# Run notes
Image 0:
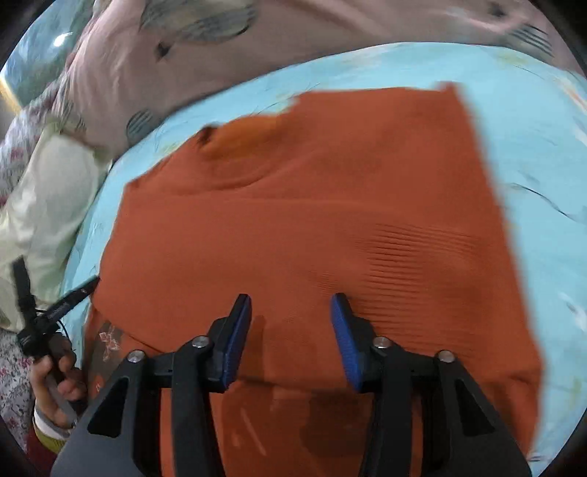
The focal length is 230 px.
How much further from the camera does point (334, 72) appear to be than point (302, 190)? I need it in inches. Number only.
2.3
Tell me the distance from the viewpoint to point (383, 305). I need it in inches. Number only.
4.7
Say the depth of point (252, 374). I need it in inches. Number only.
4.9
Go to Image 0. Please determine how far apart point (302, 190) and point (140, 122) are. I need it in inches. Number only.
18.2
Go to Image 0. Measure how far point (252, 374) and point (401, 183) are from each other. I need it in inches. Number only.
6.2
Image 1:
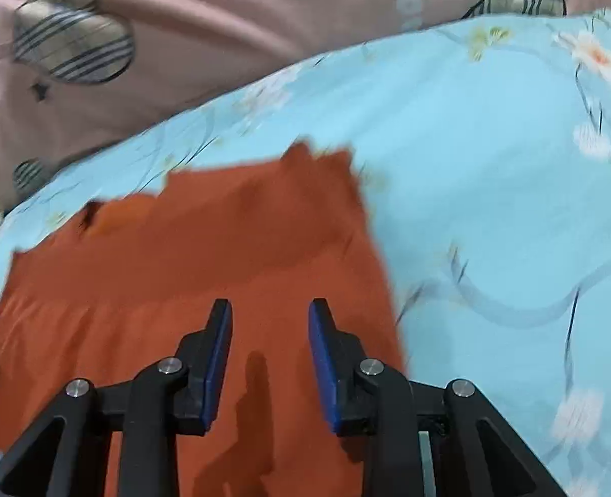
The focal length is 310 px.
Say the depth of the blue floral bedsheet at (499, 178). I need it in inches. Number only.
6.1
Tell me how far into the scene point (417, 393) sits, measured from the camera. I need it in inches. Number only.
3.0
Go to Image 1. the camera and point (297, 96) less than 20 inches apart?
Yes.
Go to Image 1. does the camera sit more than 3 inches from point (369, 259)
Yes.
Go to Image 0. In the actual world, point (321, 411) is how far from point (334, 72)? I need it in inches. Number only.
13.8
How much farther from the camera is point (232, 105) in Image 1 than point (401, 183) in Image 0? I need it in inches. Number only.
6.4
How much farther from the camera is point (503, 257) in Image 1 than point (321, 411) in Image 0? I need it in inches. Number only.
1.1
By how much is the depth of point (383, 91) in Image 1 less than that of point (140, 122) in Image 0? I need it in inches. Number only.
5.5
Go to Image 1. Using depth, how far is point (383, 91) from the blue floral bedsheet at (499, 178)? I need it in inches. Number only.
5.0
